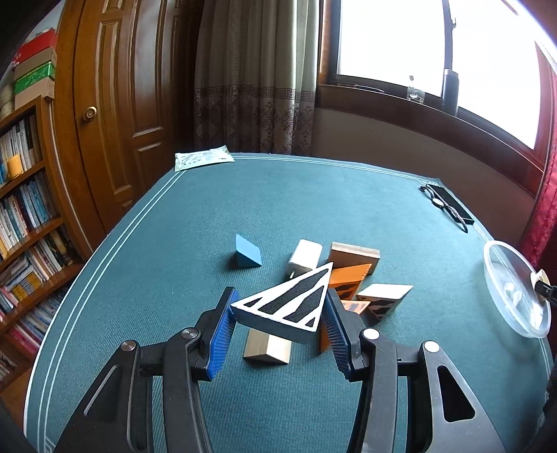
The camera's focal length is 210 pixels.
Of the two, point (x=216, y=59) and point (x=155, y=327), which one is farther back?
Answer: Point (x=216, y=59).
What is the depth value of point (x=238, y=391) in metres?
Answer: Around 0.136 m.
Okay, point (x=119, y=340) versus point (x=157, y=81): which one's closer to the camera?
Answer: Point (x=119, y=340).
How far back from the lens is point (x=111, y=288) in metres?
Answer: Around 0.195 m.
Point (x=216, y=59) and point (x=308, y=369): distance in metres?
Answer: Around 1.120 m.
